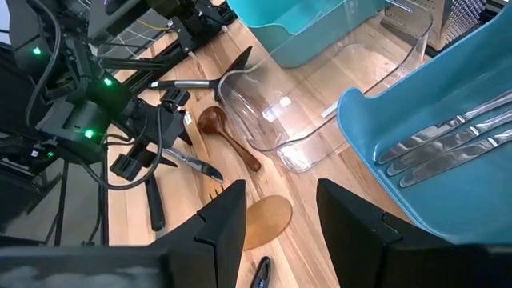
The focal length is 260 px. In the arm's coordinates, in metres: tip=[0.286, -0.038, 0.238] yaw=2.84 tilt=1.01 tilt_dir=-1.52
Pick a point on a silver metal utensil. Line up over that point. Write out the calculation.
Silver metal utensil: at (433, 132)
Spot straight below the gripper: (373, 263)
Gap right in the picture ≈ 0.101 m
Gap up in the picture ≈ 0.143 m
Picture right, in the arm's axes = (cos(yaw), sin(yaw)) = (cos(2.84), sin(2.84)) = (-0.955, 0.297)
Picture up, in the arm's axes = (-sin(yaw), cos(yaw)) = (-0.297, -0.955)
Move = gap right × picture right + gap up × picture up = 0.101 × (-0.955, 0.297) + 0.143 × (-0.297, -0.955) = (-0.139, -0.107) m
Goal = tip + move = (0.286, -0.038) + (-0.139, -0.107) = (0.147, -0.145) m
Length of the move = √((-0.139)² + (-0.107)²) = 0.175 m
Lined up before moving (within 0.02 m)? 0.175 ≥ 0.02, so no
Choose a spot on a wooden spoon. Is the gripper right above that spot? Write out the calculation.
Wooden spoon: at (212, 118)
Spot straight below the gripper: (373, 263)
Gap right in the picture ≈ -0.238 m
Gap up in the picture ≈ 0.270 m
Picture right, in the arm's axes = (cos(yaw), sin(yaw)) = (cos(2.84), sin(2.84)) = (-0.955, 0.297)
Picture up, in the arm's axes = (-sin(yaw), cos(yaw)) = (-0.297, -0.955)
Move = gap right × picture right + gap up × picture up = -0.238 × (-0.955, 0.297) + 0.270 × (-0.297, -0.955) = (0.147, -0.329) m
Goal = tip + move = (0.286, -0.038) + (0.147, -0.329) = (0.433, -0.367) m
Length of the move = √(0.147² + (-0.329)²) = 0.360 m
Lined up (within 0.02 m)? 0.360 ≥ 0.02, so no
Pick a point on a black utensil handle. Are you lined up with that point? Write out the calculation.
Black utensil handle: at (157, 216)
Spot straight below the gripper: (373, 263)
Gap right in the picture ≈ -0.336 m
Gap up in the picture ≈ 0.091 m
Picture right, in the arm's axes = (cos(yaw), sin(yaw)) = (cos(2.84), sin(2.84)) = (-0.955, 0.297)
Picture up, in the arm's axes = (-sin(yaw), cos(yaw)) = (-0.297, -0.955)
Move = gap right × picture right + gap up × picture up = -0.336 × (-0.955, 0.297) + 0.091 × (-0.297, -0.955) = (0.294, -0.187) m
Goal = tip + move = (0.286, -0.038) + (0.294, -0.187) = (0.580, -0.225) m
Length of the move = √(0.294² + (-0.187)²) = 0.348 m
Lined up (within 0.02 m)? 0.348 ≥ 0.02, so no
